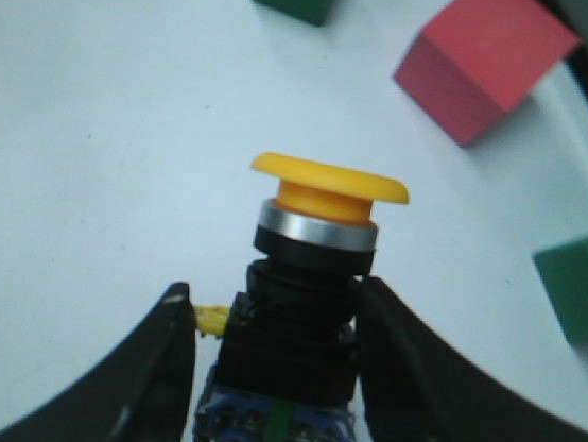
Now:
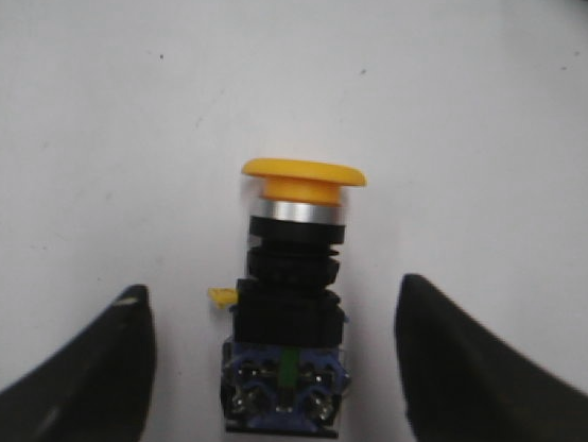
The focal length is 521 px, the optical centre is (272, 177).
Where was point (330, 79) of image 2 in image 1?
[191, 111]
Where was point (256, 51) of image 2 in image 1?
[142, 109]
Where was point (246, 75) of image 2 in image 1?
[141, 124]
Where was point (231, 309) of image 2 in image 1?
moved
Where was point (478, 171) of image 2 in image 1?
[293, 136]
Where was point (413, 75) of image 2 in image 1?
[239, 94]
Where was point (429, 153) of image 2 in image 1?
[261, 134]
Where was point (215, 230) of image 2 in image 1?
[148, 216]
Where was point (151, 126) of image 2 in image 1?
[94, 169]
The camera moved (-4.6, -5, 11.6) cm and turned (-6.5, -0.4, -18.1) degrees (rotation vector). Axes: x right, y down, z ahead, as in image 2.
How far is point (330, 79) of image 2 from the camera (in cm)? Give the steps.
In image 1: (191, 111)
Lens distortion: small
Corrected for the turn = (191, 111) rotated by (6.5, 0.4, 18.1) degrees = (227, 29)
Disparity in x = 227 - 330 = -103 px
Pixels from centre = 227 - 272 = -45 px
Depth = (focal length × move right - pixels from centre × move ahead) / disparity = (521 × (-4.6) - (-45) × 11.6) / (-103) = (-2396.6 - (-522)) / (-103) = -1874.6 / (-103) = 18.2 cm
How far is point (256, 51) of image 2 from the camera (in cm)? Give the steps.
In image 1: (142, 109)
Lens distortion: small
Corrected for the turn = (142, 109) rotated by (6.5, 0.4, 18.1) degrees = (180, 11)
Disparity in x = 180 - 256 = -76 px
Pixels from centre = 180 - 272 = -92 px
Depth = (focal length × move right - pixels from centre × move ahead) / disparity = (521 × (-4.6) - (-92) × 11.6) / (-76) = (-2396.6 - (-1067.2)) / (-76) = -1329.4 / (-76) = 17.5 cm
